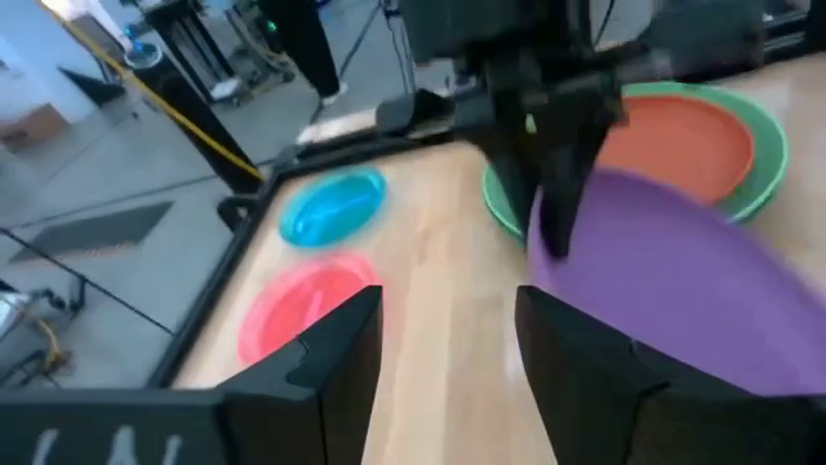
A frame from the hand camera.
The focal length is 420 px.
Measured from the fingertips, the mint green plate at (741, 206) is 307 millimetres away.
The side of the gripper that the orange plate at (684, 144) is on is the right.
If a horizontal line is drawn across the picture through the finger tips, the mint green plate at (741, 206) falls above it.
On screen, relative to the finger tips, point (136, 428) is lower.
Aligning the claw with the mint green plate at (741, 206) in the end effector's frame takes 231 millimetres to the right and 28 millimetres down.
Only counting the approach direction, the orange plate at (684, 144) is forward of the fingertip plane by 291 millimetres.
